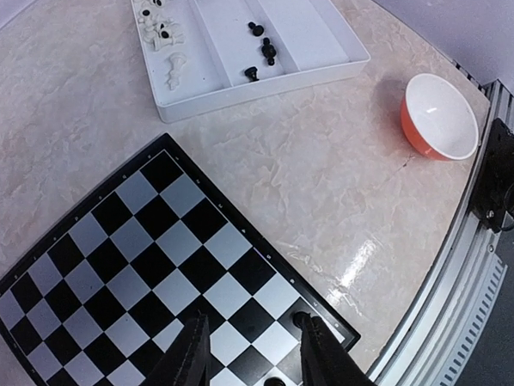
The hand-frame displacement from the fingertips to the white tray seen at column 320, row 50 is 9.4 cm to the right, 7.8 cm up and 35.4 cm forward.
